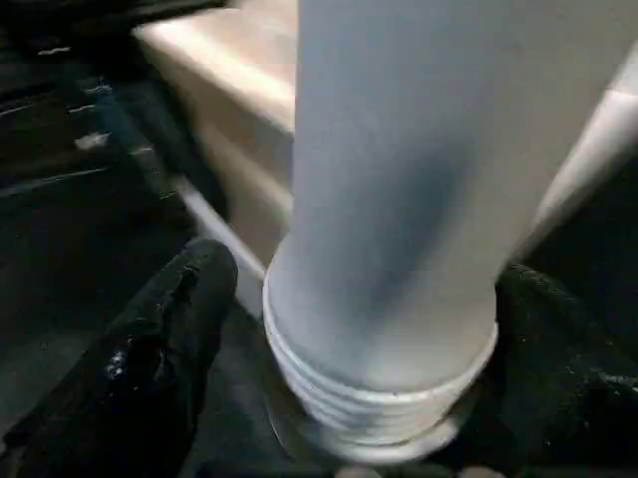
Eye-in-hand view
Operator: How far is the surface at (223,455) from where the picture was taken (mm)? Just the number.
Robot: 123
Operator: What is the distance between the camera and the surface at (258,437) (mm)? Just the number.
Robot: 127
